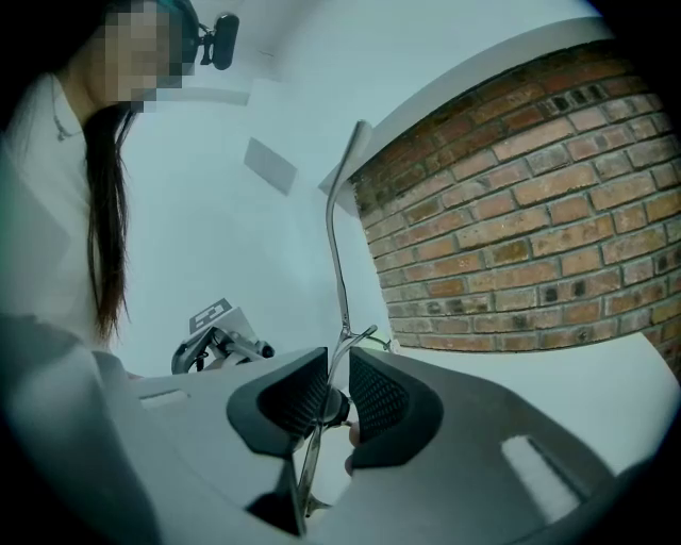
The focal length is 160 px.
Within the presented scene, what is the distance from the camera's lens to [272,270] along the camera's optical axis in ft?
1.666

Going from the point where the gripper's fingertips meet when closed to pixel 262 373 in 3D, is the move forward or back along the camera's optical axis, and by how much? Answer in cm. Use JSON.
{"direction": "back", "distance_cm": 4.3}

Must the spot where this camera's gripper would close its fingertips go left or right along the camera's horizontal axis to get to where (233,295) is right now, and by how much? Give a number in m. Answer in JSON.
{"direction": "left", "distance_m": 0.323}

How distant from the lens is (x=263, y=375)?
6.1 cm

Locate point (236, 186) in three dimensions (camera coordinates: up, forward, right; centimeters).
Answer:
(31.0, 49.4, -38.9)

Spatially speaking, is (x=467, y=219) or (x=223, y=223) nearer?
(x=467, y=219)

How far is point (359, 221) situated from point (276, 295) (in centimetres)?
41.8

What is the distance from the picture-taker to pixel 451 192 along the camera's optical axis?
1.184 ft

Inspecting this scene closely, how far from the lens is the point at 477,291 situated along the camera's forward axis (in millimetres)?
349

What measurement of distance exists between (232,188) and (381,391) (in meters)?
0.692

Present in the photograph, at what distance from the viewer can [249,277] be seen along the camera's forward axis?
18.46 inches

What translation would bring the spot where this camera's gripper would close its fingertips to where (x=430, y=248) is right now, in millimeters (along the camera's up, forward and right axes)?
(117, 331, 271)

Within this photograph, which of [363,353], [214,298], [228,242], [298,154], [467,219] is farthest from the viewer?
[298,154]

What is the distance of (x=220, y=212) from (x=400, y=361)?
63.2cm

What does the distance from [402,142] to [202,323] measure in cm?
65.8

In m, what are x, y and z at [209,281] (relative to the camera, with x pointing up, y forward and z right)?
(-0.035, 0.403, -0.399)

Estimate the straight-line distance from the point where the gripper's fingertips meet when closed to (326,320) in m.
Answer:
0.438

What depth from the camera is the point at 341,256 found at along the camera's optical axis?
0.561 meters

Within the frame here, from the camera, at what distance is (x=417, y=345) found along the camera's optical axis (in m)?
0.513

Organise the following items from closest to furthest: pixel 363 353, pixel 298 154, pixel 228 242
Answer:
pixel 363 353 → pixel 228 242 → pixel 298 154

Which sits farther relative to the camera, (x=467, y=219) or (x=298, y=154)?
(x=298, y=154)

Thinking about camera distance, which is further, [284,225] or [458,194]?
[284,225]

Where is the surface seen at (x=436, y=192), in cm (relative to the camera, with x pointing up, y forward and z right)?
(22.3, 39.3, 27.2)

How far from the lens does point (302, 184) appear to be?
1.821 ft

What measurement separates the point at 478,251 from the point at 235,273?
69.4cm

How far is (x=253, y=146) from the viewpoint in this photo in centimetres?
46.4

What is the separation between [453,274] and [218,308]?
1.685ft
